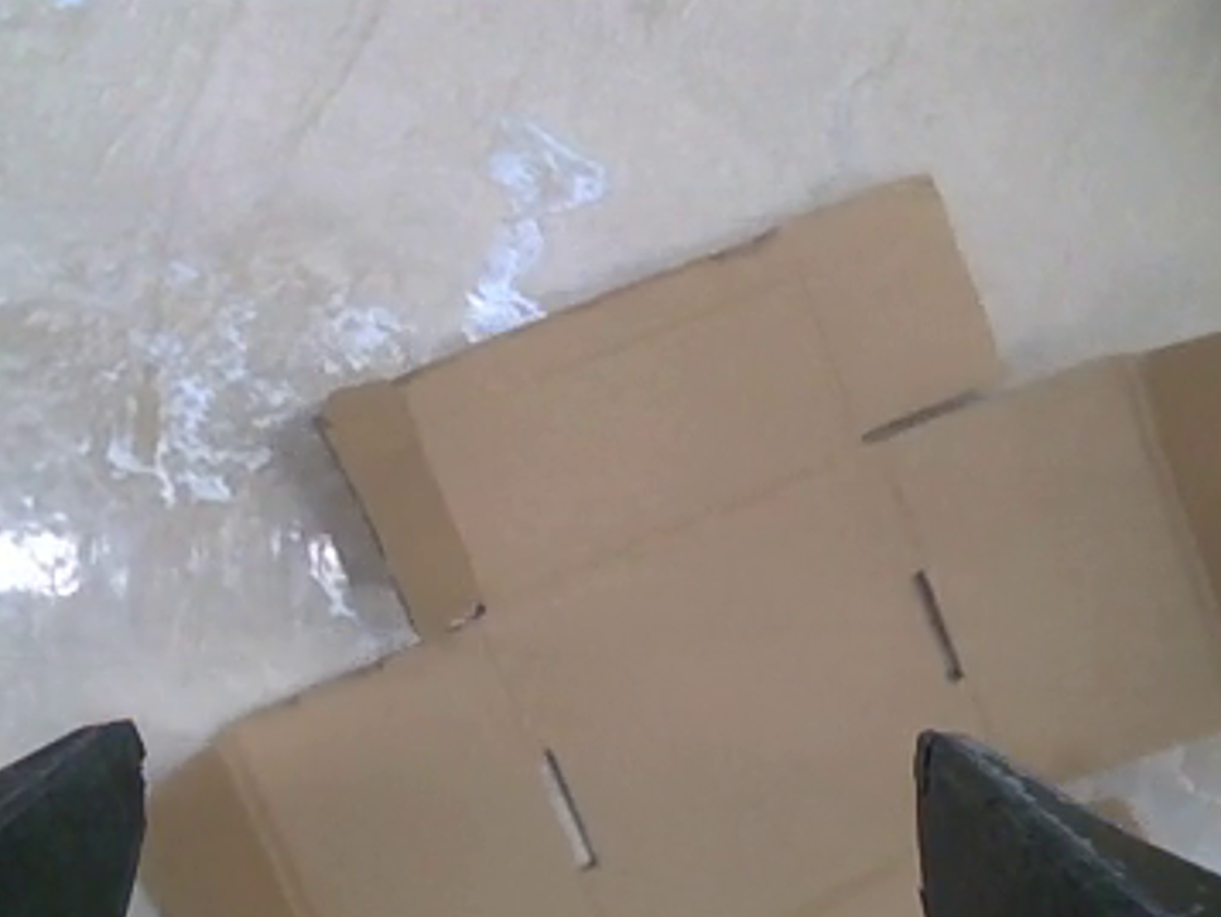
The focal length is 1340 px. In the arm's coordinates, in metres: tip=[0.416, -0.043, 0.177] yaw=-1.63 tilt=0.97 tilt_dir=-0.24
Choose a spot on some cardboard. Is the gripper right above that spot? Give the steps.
Cardboard: at (699, 556)
Where the gripper would land: (375, 718)
Offset right in the image ≈ 0.075 m
Offset up in the image ≈ 0.037 m
Image right, in the arm's axes = (cos(yaw), sin(yaw)) = (cos(-1.63), sin(-1.63)) = (-0.059, -0.998)
Image up, in the arm's axes = (-sin(yaw), cos(yaw)) = (0.998, -0.059)
Move = offset right × image right + offset up × image up = 0.075 × (-0.059, -0.998) + 0.037 × (0.998, -0.059) = (0.033, -0.077) m
Goal = tip + move = (0.416, -0.043) + (0.033, -0.077) = (0.449, -0.120) m
Distance to move = √(0.033² + (-0.077)²) = 0.084 m
Lined up (within 0.02 m)? 0.084 ≥ 0.02, so no
